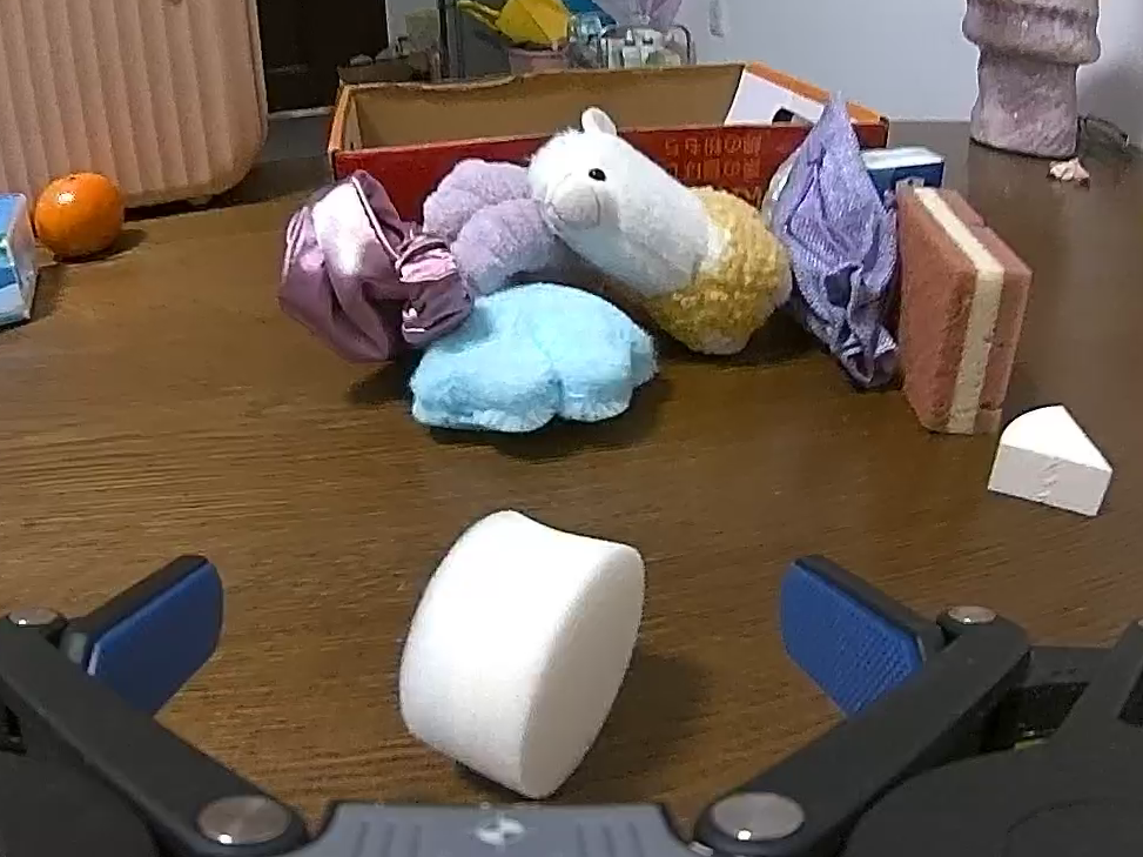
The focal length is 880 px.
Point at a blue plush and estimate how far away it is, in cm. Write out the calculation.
Pixel: (528, 374)
Edges: (411, 376), (651, 338)
Span in pixels = √((651 - 411)² + (376 - 338)²) = 243 px
Physical span ≈ 9.3 cm
Distance = focal length × physical span / span in pixels = 880 × 9.3 / 243 = 33.7 cm
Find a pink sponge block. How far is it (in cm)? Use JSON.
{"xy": [962, 309], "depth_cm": 28.7}
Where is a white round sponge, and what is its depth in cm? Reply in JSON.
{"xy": [524, 650], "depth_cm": 16.3}
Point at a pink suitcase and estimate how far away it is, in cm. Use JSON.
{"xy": [64, 45], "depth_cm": 54.7}
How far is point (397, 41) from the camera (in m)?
4.71
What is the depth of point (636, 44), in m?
2.04
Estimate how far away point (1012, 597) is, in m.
0.23
